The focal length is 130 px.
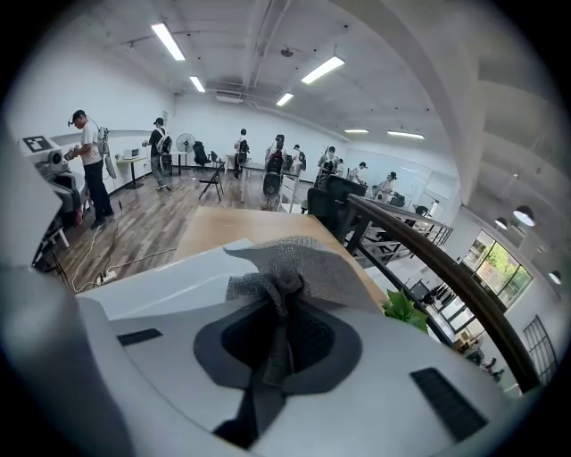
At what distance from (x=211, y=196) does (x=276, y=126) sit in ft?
13.112

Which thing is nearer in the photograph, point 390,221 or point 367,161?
point 390,221

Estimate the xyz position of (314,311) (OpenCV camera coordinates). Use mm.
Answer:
(16, 47, 67)

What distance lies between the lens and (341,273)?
0.302 ft

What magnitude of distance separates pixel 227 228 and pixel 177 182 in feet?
12.588

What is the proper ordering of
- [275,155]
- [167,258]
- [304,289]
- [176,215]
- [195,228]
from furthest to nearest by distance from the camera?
[275,155], [176,215], [167,258], [195,228], [304,289]

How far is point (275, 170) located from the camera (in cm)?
245.1

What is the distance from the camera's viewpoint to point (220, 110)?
376.6 cm

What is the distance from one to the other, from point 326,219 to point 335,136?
6.081m

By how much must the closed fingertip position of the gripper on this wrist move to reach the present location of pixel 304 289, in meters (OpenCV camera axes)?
(0.020, -0.010, -0.019)

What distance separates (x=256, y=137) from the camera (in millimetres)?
4603

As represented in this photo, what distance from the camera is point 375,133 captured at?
415.1 centimetres

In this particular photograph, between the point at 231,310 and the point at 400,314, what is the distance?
1.478 ft

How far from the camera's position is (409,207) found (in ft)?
8.196

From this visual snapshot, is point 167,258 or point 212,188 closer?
point 167,258

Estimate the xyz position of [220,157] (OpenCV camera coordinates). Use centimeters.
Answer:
(-250.0, -272.1, 460.5)

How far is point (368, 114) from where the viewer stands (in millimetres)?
3542

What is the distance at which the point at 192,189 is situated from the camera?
9.316 ft

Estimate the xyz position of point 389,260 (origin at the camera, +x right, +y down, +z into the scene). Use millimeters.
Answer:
(1527, 476, 1676)

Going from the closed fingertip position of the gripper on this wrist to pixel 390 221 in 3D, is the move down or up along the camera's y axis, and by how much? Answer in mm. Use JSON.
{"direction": "up", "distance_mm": 84}

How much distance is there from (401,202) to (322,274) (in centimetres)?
527.4

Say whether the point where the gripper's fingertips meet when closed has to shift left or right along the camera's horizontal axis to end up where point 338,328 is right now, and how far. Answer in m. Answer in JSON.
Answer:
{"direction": "right", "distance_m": 0.034}

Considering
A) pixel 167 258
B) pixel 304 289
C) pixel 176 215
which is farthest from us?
pixel 176 215

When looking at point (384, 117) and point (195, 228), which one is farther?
point (384, 117)

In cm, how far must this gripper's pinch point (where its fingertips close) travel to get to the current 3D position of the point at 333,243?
70.8

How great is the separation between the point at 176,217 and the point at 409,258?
4390 millimetres

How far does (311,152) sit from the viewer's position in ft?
17.521
